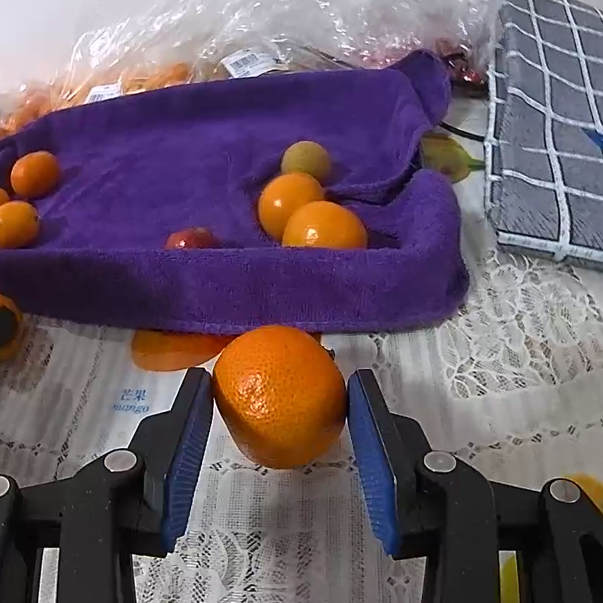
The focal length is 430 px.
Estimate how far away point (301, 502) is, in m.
0.121
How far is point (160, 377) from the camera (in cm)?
16.7
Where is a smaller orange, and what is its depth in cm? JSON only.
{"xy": [14, 223], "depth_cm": 23.2}
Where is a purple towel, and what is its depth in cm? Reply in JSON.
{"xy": [158, 163], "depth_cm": 29.5}
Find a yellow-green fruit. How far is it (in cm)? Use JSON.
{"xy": [308, 157], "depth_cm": 22.7}
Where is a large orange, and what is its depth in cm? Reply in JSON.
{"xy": [277, 383], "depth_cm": 10.9}
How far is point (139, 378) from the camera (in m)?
0.168
